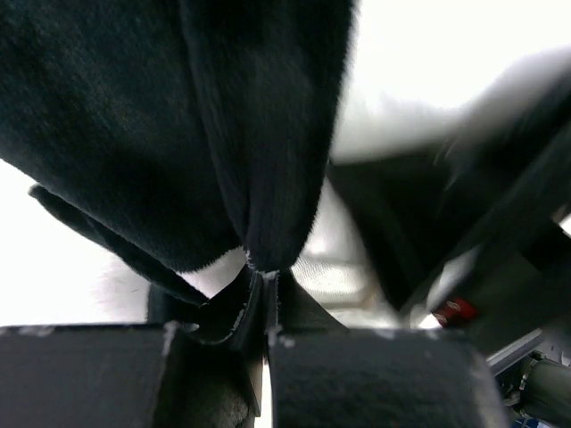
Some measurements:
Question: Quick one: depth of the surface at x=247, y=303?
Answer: 0.090 m

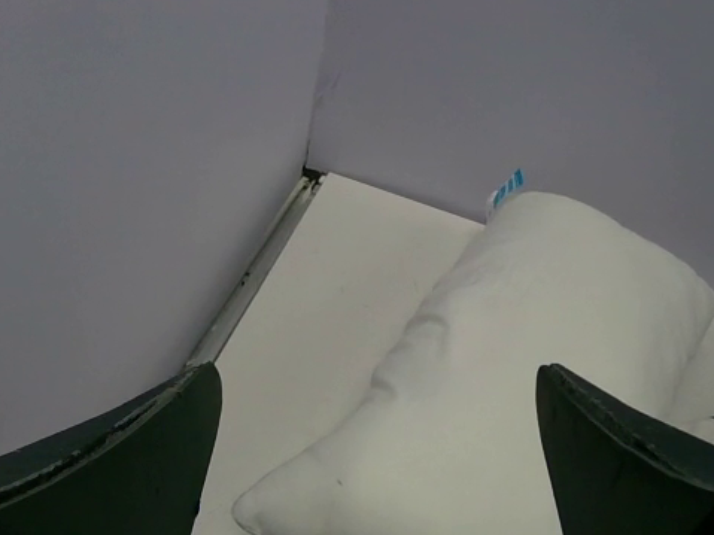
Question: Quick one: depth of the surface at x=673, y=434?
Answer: 0.091 m

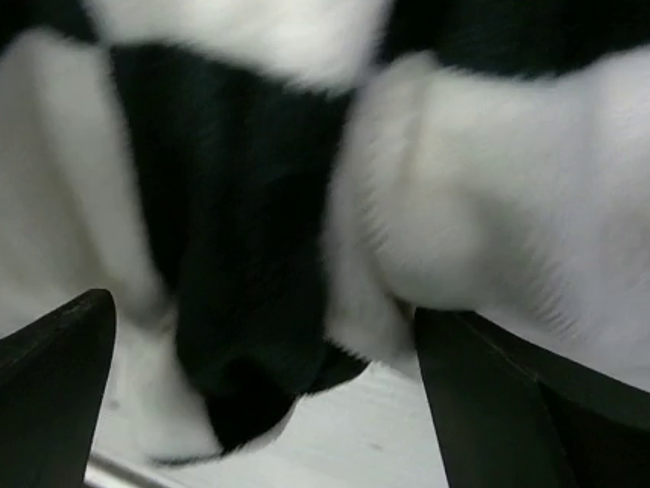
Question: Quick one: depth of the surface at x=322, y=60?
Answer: 0.099 m

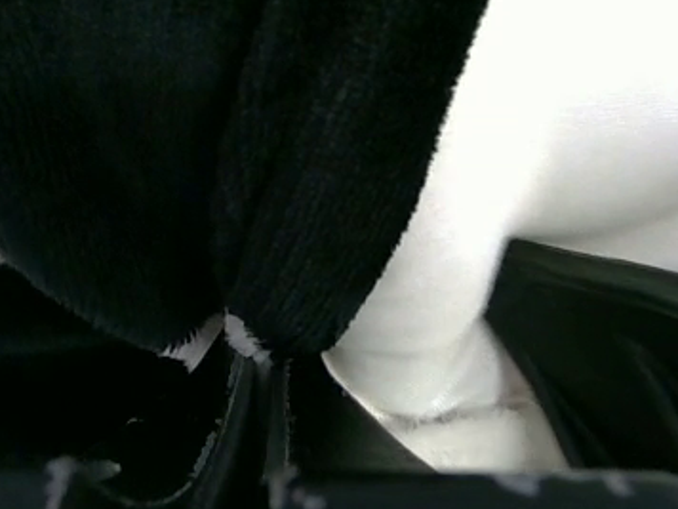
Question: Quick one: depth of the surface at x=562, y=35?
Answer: 0.131 m

